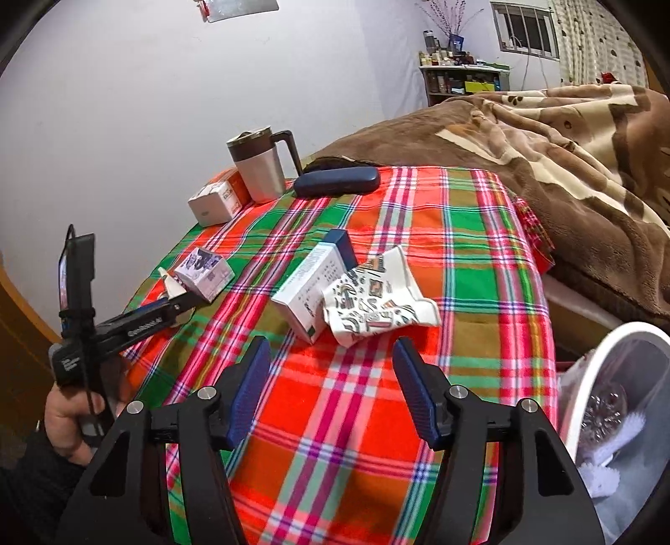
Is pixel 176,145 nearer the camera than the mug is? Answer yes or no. No
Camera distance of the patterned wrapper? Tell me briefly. 21.0cm, roughly.
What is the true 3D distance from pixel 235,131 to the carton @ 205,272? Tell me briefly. 94.7cm or so.
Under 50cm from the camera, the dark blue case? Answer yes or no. Yes
